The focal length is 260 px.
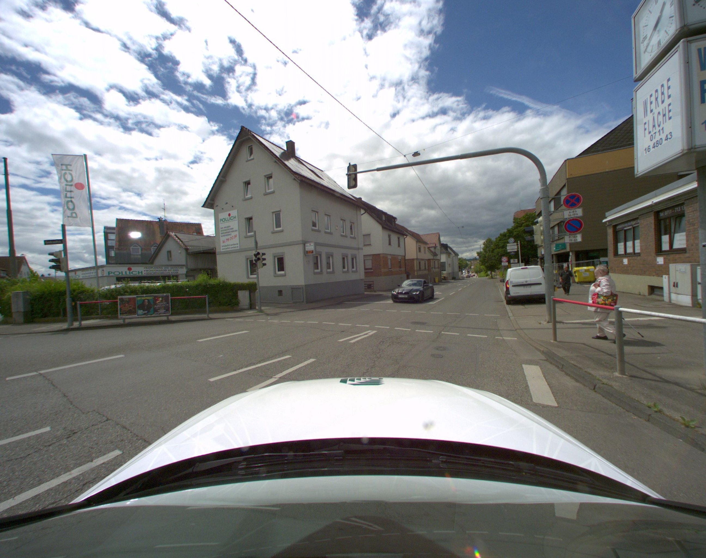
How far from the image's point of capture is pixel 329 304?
673 inches

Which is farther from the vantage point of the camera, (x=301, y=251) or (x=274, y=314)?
(x=301, y=251)

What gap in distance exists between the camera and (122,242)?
134ft

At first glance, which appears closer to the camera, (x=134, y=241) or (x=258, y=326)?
(x=258, y=326)

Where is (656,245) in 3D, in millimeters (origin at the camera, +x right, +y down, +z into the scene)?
(12794, -1363, 11314)

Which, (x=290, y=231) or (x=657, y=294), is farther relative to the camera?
(x=290, y=231)

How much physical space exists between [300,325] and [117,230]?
50.2 metres

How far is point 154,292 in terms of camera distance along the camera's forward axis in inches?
507

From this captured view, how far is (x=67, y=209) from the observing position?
60.6 feet

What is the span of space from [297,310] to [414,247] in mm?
33257

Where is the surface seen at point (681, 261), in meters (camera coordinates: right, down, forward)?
(11.96, -0.58, 9.77)

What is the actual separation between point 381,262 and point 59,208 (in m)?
26.8

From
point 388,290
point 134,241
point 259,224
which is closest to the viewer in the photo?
point 259,224

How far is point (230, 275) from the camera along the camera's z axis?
20.9 meters

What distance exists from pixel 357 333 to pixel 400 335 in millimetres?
1171

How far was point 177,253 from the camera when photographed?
80.1 ft

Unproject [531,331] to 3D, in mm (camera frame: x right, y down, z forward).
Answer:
(4442, 1378, 6773)

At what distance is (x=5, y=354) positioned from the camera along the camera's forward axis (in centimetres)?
688

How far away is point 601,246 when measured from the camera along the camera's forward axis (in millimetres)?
22227

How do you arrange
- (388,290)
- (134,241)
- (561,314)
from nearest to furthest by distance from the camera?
(561,314) → (388,290) → (134,241)

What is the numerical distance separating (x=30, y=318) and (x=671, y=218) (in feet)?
97.1

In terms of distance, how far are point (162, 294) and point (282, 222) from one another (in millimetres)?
8477

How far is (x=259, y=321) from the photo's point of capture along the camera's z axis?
34.4 feet
